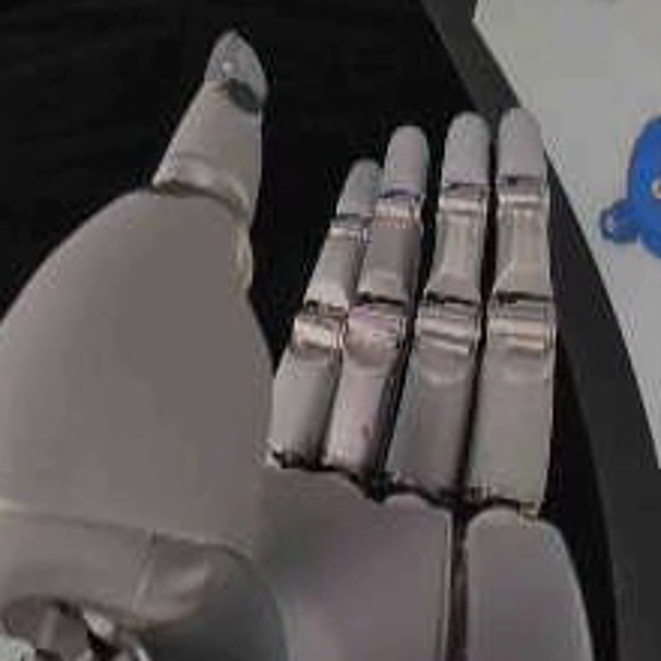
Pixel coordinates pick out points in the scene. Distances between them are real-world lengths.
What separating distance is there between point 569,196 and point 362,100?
2.477 feet

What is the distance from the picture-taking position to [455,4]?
1.188 feet

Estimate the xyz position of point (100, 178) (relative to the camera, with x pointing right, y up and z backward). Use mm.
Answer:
(-555, 287, -852)

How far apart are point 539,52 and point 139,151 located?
35.10 inches

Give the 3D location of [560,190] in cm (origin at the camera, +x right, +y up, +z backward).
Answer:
(18.0, 7.6, -28.7)

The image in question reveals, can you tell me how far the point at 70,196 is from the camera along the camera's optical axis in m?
0.835

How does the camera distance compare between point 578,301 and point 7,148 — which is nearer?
point 578,301

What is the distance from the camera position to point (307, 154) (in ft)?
2.905

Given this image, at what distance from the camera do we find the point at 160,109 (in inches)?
35.71

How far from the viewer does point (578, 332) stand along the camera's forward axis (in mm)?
298

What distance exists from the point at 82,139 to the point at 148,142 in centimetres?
20.4

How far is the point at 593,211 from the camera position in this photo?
0.834ft

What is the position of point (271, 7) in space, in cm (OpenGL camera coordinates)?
(-14.2, 73.7, -100.7)

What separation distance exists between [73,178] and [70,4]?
66.3 cm

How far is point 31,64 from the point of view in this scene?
3.094 feet

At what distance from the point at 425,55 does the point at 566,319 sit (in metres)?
0.859

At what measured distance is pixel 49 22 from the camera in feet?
3.245

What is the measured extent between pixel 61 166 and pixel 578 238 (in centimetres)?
108.3

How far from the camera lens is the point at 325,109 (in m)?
0.919
